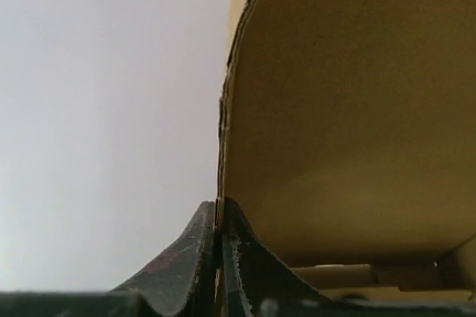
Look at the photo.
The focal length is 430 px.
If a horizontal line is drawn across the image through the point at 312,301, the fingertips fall above it.
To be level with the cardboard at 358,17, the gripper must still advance 49 millimetres.
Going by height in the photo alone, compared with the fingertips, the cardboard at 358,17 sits higher.
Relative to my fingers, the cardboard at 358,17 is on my right.
